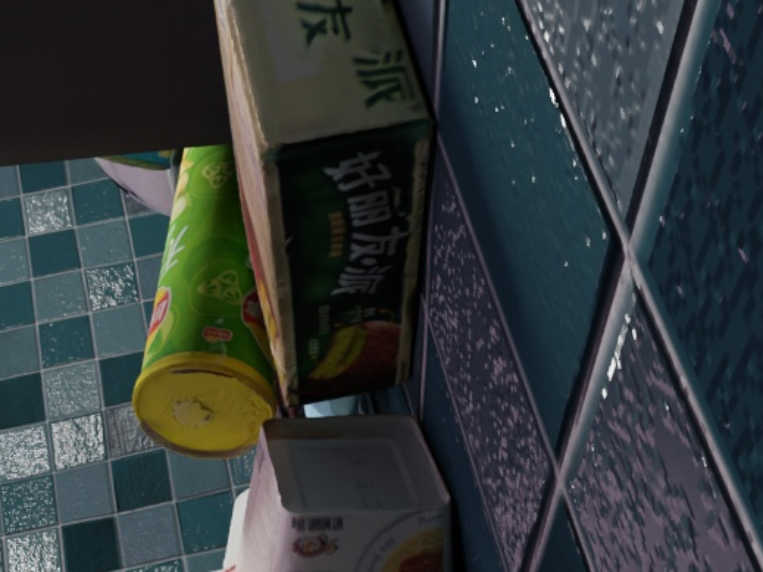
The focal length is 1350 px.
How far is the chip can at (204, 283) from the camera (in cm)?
73.6
